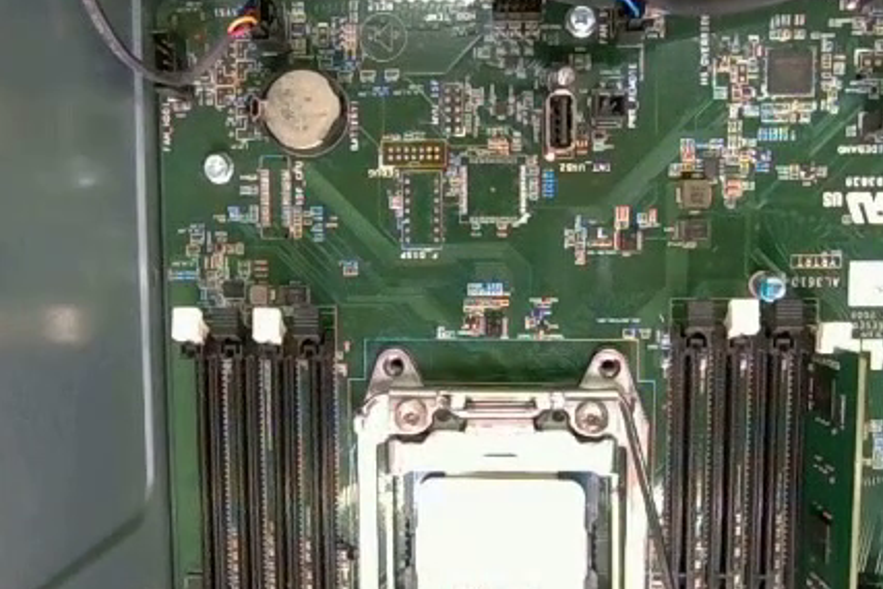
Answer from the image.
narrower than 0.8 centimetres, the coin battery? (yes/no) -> No
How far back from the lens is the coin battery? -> Maybe 20.7 centimetres.
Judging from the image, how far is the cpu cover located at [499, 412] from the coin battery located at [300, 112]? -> roughly 9.1 centimetres
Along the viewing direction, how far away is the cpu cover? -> About 21.0 centimetres from the camera.
